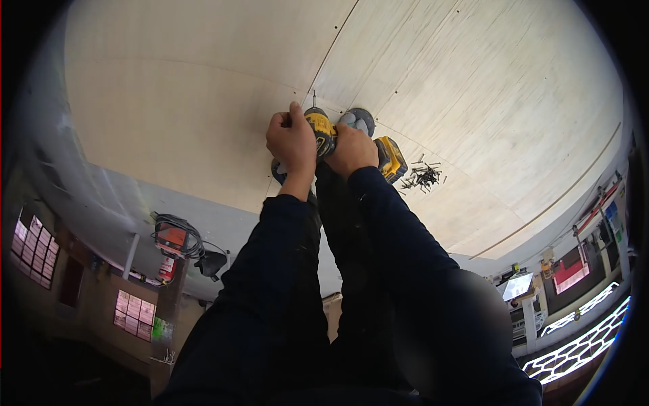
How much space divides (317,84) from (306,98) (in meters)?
0.05

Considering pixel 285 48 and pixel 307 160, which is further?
pixel 285 48

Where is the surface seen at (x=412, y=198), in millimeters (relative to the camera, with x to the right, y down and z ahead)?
(407, -14, 890)

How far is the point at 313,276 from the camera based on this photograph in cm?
46.6

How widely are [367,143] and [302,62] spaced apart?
28.8 cm

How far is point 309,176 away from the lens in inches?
12.94

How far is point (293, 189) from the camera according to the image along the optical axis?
1.054ft

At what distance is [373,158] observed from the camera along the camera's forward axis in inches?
15.06

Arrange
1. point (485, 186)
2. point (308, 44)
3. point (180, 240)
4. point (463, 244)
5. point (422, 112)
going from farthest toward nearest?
point (463, 244) → point (180, 240) → point (485, 186) → point (422, 112) → point (308, 44)

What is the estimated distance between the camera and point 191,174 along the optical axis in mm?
755

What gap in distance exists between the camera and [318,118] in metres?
0.37

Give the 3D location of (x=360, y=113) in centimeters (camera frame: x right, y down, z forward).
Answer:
(10.6, -25.3, 55.4)

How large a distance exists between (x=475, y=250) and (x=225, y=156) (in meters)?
1.92

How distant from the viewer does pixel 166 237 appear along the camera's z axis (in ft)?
3.68

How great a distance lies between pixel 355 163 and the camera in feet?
1.19

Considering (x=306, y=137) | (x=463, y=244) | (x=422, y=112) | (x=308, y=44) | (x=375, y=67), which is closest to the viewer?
(x=306, y=137)

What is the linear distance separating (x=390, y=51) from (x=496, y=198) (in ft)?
3.27

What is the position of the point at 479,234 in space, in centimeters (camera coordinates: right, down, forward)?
(114.8, 24.4, 120.6)

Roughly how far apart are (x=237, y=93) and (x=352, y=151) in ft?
1.31

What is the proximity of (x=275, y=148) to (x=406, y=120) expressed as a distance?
17.71 inches

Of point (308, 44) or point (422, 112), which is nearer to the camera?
point (308, 44)

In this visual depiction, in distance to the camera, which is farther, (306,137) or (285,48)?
(285,48)

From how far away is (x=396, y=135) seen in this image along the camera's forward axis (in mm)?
630
